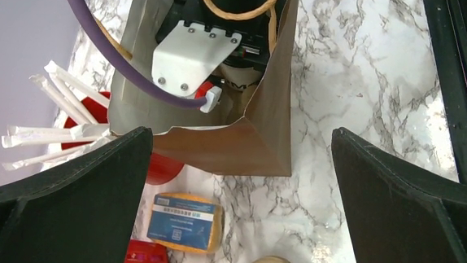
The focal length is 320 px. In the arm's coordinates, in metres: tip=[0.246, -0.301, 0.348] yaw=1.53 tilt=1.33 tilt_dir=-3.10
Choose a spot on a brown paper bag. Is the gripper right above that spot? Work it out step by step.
Brown paper bag: at (250, 146)
Where the gripper would land: (330, 207)
Offset right in the image ≈ -0.041 m
Offset up in the image ≈ 0.034 m
Image right, in the arm's axes = (cos(yaw), sin(yaw)) = (cos(1.53), sin(1.53)) = (0.041, 0.999)
Image up, in the arm's axes = (-sin(yaw), cos(yaw)) = (-0.999, 0.041)
Move = offset right · image right + offset up · image up = -0.041 · (0.041, 0.999) + 0.034 · (-0.999, 0.041) = (-0.036, -0.040) m
Target = tip + move = (0.246, -0.301) + (-0.036, -0.040) = (0.210, -0.341) m
Distance to move = √((-0.036)² + (-0.040)²) = 0.054 m
Lined up (within 0.02 m)? 0.054 ≥ 0.02, so no
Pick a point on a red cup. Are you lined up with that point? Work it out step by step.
Red cup: at (164, 168)
Where the gripper would land: (330, 207)
Offset right in the image ≈ -0.239 m
Offset up in the image ≈ 0.061 m
Image right, in the arm's axes = (cos(yaw), sin(yaw)) = (cos(1.53), sin(1.53)) = (0.041, 0.999)
Image up, in the arm's axes = (-sin(yaw), cos(yaw)) = (-0.999, 0.041)
Move = offset right · image right + offset up · image up = -0.239 · (0.041, 0.999) + 0.061 · (-0.999, 0.041) = (-0.071, -0.236) m
Target = tip + move = (0.246, -0.301) + (-0.071, -0.236) = (0.175, -0.537) m
Distance to move = √((-0.071)² + (-0.236)²) = 0.246 m
Lined up (within 0.02 m)? 0.246 ≥ 0.02, so no
